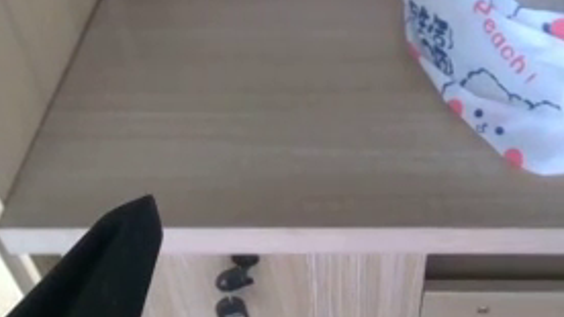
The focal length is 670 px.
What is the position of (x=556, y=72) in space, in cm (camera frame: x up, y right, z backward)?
(5.9, 19.1, -45.8)

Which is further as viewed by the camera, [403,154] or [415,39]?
[415,39]

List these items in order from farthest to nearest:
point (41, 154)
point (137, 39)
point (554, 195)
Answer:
point (137, 39)
point (41, 154)
point (554, 195)

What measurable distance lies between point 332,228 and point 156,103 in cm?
19.5

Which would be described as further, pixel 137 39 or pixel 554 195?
pixel 137 39

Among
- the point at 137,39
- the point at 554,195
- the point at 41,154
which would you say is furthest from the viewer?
the point at 137,39

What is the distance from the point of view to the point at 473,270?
52.5 centimetres

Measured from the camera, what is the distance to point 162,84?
0.582 meters

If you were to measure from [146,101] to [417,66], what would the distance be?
0.229 meters

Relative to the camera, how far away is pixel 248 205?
47.8cm

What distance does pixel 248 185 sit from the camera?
493 millimetres

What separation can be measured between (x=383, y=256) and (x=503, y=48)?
173mm

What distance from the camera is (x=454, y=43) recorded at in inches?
20.39

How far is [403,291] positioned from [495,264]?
0.079m

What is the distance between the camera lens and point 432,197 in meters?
0.473

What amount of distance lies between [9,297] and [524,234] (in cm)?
38.9

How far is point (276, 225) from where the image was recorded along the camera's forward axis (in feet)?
1.520

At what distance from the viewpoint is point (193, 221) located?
1.543 ft

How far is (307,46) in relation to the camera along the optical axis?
61.3 centimetres

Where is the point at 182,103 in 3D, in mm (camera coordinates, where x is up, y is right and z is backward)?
(42, -77, -563)

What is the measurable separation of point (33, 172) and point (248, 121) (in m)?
0.162

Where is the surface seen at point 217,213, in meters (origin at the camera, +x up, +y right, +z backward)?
(-0.040, -0.043, -0.475)

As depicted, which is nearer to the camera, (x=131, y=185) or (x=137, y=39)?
(x=131, y=185)
